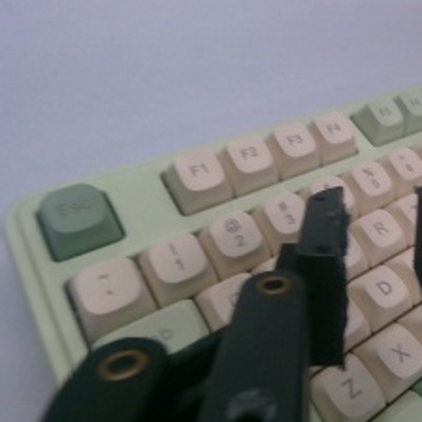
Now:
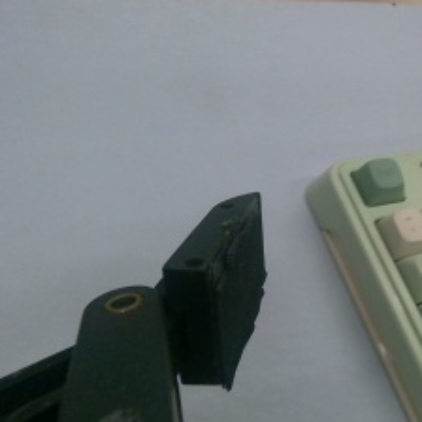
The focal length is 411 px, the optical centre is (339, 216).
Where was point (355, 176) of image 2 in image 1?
[40, 217]
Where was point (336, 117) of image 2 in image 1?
[88, 114]
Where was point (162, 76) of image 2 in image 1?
out of view
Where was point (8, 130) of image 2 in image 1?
out of view
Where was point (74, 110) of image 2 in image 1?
out of view
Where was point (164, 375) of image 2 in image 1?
on the gripper
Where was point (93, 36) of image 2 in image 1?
out of view
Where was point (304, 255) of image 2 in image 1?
out of view
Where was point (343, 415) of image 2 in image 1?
out of view
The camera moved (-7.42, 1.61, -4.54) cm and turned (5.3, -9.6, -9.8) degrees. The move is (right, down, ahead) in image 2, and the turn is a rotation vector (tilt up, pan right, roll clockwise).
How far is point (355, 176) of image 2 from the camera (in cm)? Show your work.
In image 1: (40, 217)
Lens distortion: small
With the camera's turn undone = (40, 217) rotated by (-5.3, 9.6, 9.8) degrees = (135, 213)
Parallax in x = 135 - 355 = -220 px
Pixels from centre = 135 - 339 = -204 px
Depth = (focal length * move right - pixels from centre * move ahead) / parallax = (411 * (-7.42) - (-204) * (-4.54)) / (-220) = (-3049.62 - 926.16) / (-220) = -3975.78 / (-220) = 18.1 cm
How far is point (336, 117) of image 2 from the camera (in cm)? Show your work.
In image 1: (88, 114)
Lens distortion: small
With the camera's turn undone = (88, 114) rotated by (-5.3, 9.6, 9.8) degrees = (194, 128)
Parallax in x = 194 - 336 = -142 px
Pixels from centre = 194 - 339 = -145 px
Depth = (focal length * move right - pixels from centre * move ahead) / parallax = (411 * (-7.42) - (-145) * (-4.54)) / (-142) = (-3049.62 - 658.3) / (-142) = -3707.92 / (-142) = 26.1 cm
